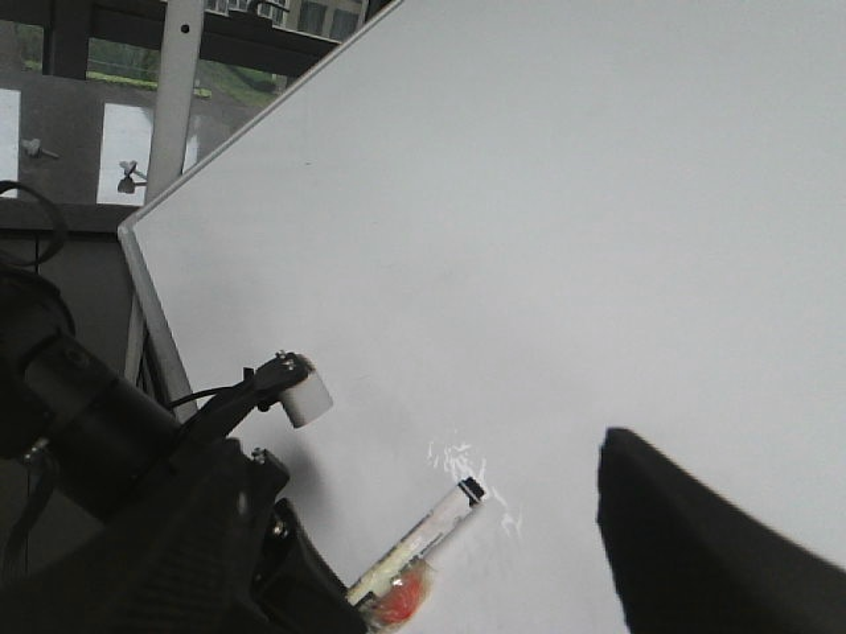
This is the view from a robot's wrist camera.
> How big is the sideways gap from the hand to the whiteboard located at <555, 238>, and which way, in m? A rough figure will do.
right 0.10 m
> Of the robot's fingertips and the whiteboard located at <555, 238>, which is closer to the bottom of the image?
the robot's fingertips
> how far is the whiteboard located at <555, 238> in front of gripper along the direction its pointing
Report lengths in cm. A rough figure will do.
~35 cm
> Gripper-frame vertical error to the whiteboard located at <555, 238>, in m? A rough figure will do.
down 0.05 m
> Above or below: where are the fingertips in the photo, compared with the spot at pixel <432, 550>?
above
